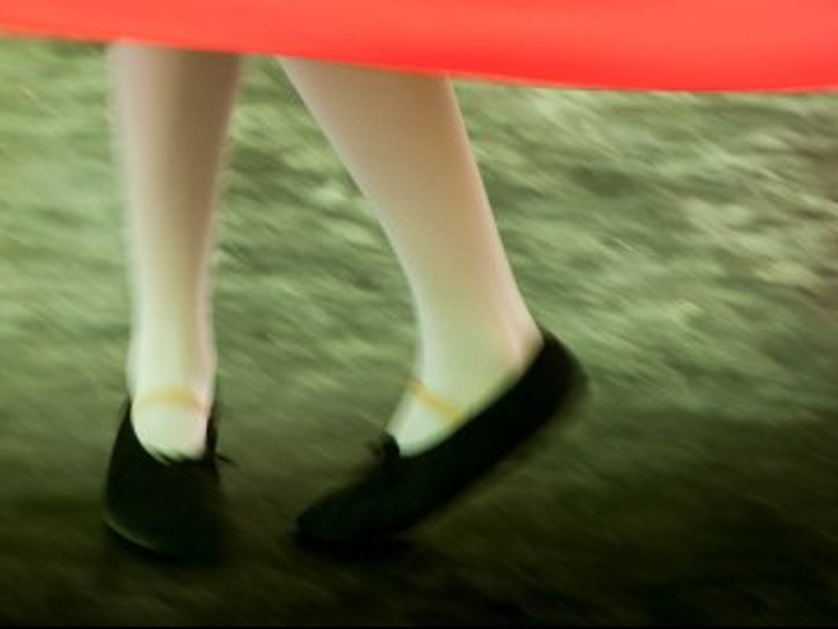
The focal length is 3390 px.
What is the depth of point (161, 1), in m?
1.925
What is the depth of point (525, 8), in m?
1.946
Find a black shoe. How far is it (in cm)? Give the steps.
Pixel: (444, 460)
Endpoints: (312, 541), (581, 367)
Size in the image = sqrt((581 - 312)^2 + (541 - 367)^2) = 320 px
Real size ≈ 22.5 cm
Distance from the camera = focal length * real size / size in the image = 3390 * 22.5 / 320 = 238.4 cm
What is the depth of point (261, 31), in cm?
191.3
